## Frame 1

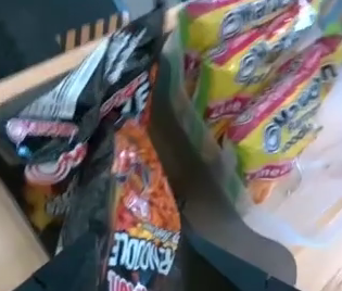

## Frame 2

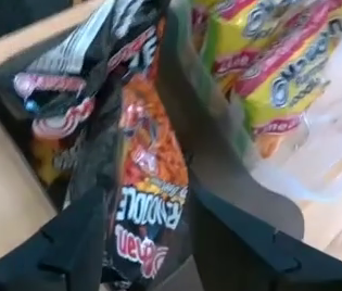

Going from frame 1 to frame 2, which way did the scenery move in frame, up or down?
up

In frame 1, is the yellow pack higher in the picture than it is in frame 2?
no

